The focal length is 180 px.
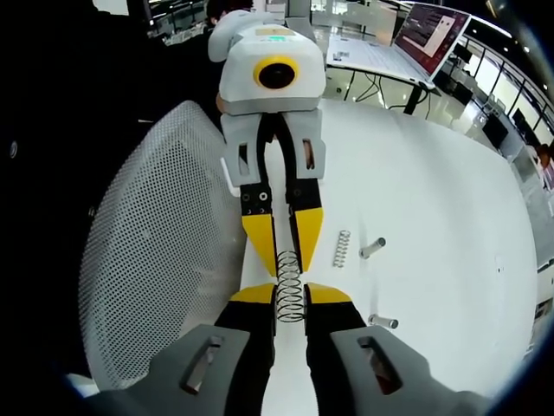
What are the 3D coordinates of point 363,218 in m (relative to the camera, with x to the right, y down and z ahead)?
(0.124, 0.021, 0.269)

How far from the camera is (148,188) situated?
0.502 feet

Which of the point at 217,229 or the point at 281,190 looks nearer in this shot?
the point at 217,229

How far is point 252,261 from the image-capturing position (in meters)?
0.244

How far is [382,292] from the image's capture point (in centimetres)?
21.2

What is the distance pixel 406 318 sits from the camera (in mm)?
187

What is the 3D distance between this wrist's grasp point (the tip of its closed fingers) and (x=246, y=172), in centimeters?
9.1

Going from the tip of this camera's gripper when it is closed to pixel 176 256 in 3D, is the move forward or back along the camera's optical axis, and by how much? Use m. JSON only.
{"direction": "forward", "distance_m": 0.055}

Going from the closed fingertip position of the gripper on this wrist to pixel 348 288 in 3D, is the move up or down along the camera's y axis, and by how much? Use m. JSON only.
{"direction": "down", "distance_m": 0.050}

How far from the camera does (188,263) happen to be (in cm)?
19.5

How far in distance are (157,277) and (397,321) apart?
0.879ft

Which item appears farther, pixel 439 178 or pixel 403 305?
pixel 439 178

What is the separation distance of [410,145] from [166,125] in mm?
486

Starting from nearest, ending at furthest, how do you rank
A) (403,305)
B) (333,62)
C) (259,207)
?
1. (259,207)
2. (403,305)
3. (333,62)

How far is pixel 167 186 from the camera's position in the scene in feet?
0.573

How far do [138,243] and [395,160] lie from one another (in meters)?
0.445

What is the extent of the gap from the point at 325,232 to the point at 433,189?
26.7cm

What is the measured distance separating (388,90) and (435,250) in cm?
274.8

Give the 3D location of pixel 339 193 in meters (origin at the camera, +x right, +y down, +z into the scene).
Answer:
(0.091, -0.020, 0.292)

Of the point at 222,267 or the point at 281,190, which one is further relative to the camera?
the point at 281,190

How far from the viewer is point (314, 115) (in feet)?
0.397

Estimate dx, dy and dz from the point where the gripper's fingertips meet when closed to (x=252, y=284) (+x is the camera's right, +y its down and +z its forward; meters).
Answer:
(-0.046, 0.044, 0.102)

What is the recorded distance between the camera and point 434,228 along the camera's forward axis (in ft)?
0.829

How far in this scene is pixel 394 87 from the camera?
2.049 metres

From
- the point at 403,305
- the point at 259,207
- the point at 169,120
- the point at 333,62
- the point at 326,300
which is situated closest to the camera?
the point at 326,300

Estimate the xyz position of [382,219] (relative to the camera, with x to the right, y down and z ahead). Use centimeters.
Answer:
(15.8, 2.3, 26.7)

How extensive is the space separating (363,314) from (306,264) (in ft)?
0.508
